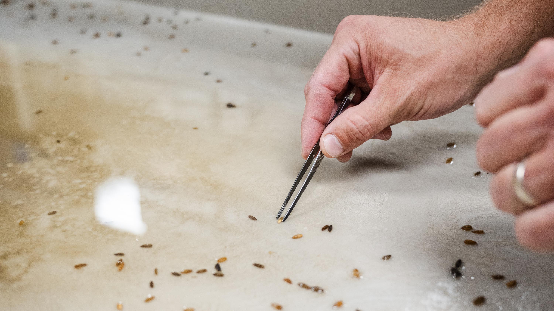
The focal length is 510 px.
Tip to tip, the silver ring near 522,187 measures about two centimetres.
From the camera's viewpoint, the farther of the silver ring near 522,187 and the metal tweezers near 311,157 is the metal tweezers.
